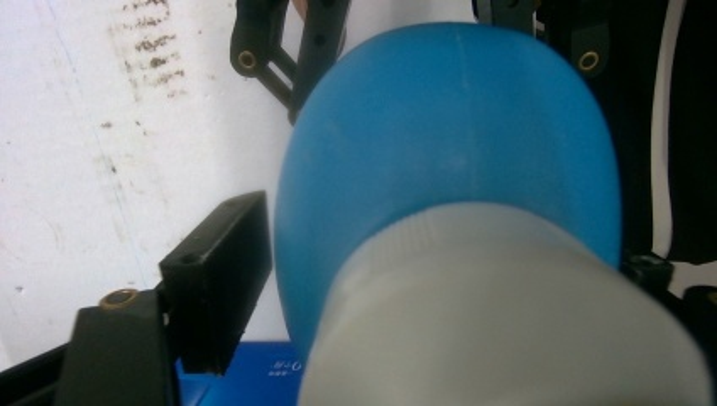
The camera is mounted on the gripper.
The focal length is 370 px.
i need the depth for pixel <158, 318>
Report lengths in mm. About 77 mm.
How much larger is the depth of pixel <633, 126> than that of the bottle at <448, 159>, in mm? About 226 mm.
closer one? pixel <34, 329> / pixel <112, 376> Pixel <112, 376>.
How far off is pixel <93, 186> from whoever took this picture, in mm? About 272 mm.
please estimate depth for pixel <119, 229>
Report lengths in mm. About 282 mm.
How much distance separates the camera from pixel <178, 237>, in mm? About 280 mm.
What's the 3D distance the bottle at <448, 159> to pixel <93, 186>, in mm? About 290 mm.
